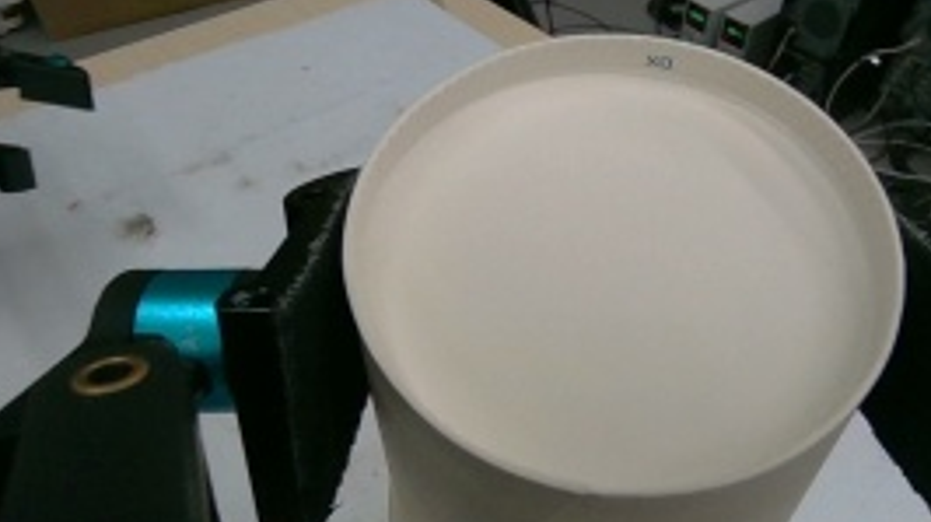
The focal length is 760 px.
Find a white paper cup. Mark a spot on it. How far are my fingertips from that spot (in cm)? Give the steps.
Where the fingertips would meet: pixel (598, 306), depth ≈ 11.2 cm
White paper cup: pixel (624, 243), depth ≈ 8.9 cm
Ahead = object depth − fingertip depth = 8.9 − 11.2 = -2.3 cm
Right of the fingertips ≈ 0.1 cm
Down from the fingertips ≈ -0.9 cm
Distance = √(ahead² + right² + down²) = √((-2.3)² + 0.1² + (-0.9)²) = 2.5 cm
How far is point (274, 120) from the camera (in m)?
0.582
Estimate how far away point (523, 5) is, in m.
1.609
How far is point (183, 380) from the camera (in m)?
0.068
